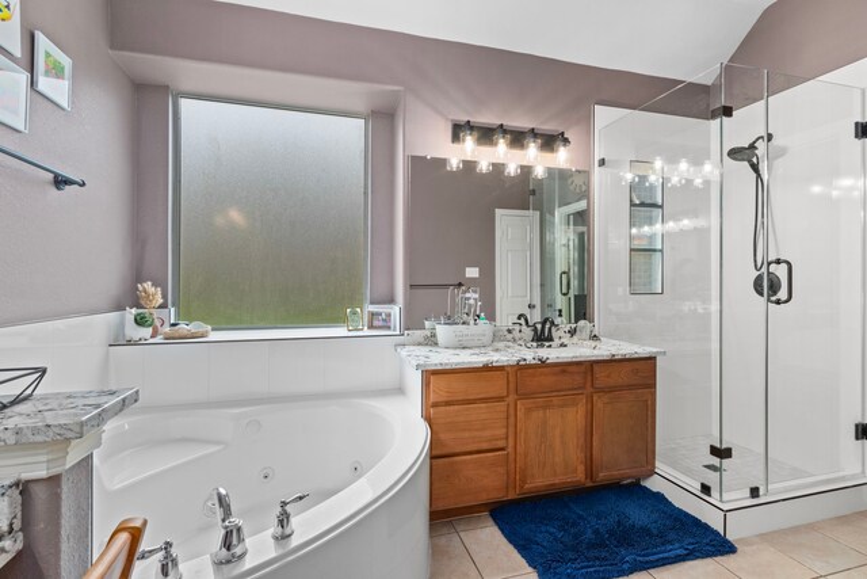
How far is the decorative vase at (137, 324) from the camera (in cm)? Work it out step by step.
Endpoints: (139, 308), (139, 341)
Actual size: about 17.1 cm
Apparent size = 341 - 308 = 33 px
Focal length: about 440 px
Distance from the camera = focal length * actual size / apparent size = 440 * 17.1 / 33 = 228.0 cm
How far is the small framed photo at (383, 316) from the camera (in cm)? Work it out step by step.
Endpoints: (366, 318), (401, 318)
Actual size: about 22.6 cm
Apparent size = 401 - 366 = 35 px
Distance from the camera = focal length * actual size / apparent size = 440 * 22.6 / 35 = 284.1 cm
